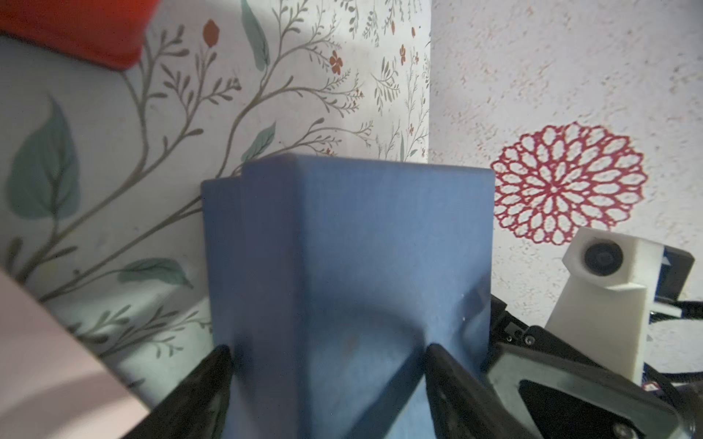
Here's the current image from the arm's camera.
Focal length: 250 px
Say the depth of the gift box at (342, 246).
6.2 cm

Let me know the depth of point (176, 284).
10.5 cm

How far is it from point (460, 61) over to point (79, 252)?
45.8 cm

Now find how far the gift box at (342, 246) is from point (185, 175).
7.9 cm

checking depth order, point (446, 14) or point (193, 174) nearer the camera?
point (193, 174)

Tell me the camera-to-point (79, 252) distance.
8.0 cm

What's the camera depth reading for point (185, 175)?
10.3 cm

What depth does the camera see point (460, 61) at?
36.6 cm

